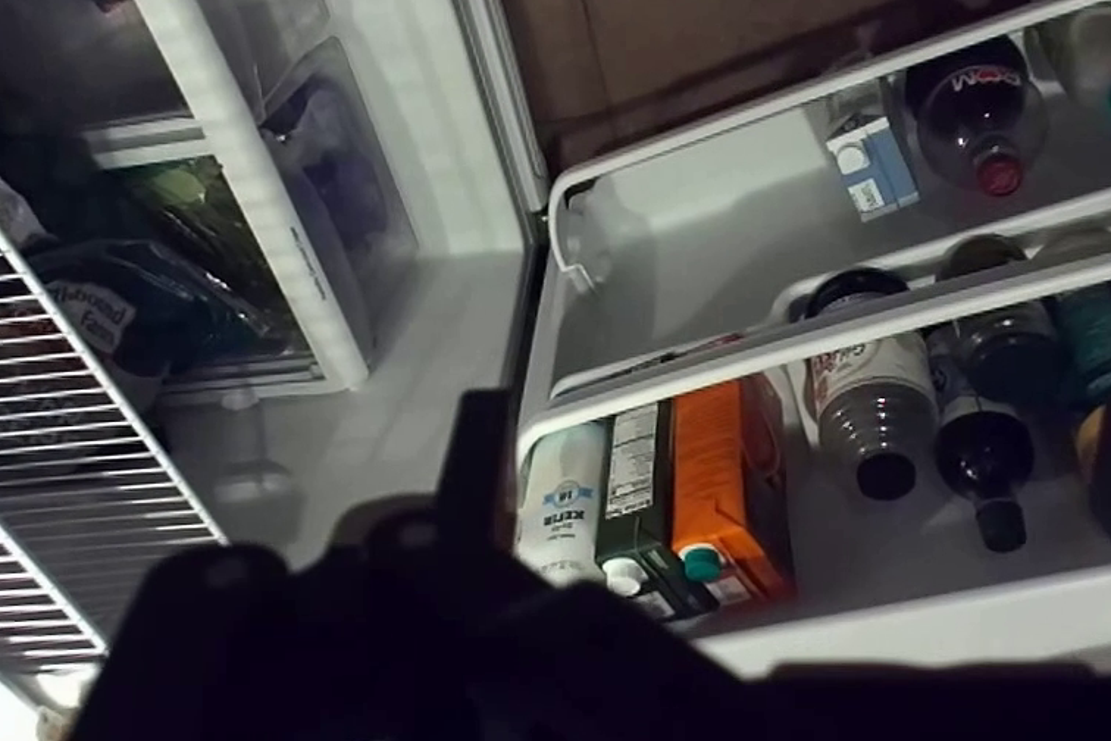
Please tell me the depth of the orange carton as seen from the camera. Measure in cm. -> 79.4
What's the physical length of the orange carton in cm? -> 16.9
